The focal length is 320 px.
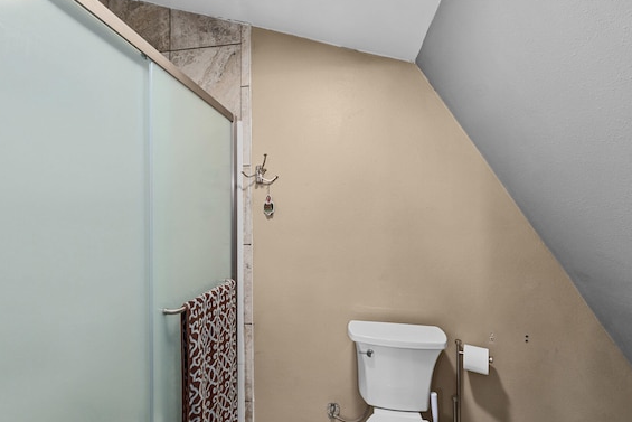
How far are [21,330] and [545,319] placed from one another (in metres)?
1.94

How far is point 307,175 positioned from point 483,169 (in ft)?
2.80

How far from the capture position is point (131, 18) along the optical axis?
1739 mm

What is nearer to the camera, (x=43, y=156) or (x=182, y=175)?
(x=43, y=156)

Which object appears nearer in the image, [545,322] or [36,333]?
[36,333]

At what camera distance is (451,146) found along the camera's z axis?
160cm

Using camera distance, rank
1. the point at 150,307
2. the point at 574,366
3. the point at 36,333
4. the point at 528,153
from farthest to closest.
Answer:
the point at 574,366
the point at 528,153
the point at 150,307
the point at 36,333

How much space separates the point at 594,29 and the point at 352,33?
0.98 meters

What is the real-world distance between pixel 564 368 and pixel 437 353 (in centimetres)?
62

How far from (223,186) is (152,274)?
24.6 inches

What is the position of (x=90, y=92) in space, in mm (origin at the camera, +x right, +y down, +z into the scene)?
(-596, -311, 822)

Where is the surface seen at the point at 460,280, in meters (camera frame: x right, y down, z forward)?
(0.70, 0.34, 1.58)

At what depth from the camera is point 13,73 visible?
0.63m

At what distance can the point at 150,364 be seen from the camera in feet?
3.40

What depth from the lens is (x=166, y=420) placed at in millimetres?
1094

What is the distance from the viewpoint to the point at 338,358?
5.31ft

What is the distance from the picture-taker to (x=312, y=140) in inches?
65.0

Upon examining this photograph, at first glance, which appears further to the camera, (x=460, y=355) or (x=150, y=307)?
(x=460, y=355)

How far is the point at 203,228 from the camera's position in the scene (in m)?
1.35

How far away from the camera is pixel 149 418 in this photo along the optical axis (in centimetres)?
103

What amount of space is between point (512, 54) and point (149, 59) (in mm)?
1133

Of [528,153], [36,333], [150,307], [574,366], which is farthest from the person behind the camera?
[574,366]

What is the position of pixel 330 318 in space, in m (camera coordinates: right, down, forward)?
(0.07, 0.55, 1.63)
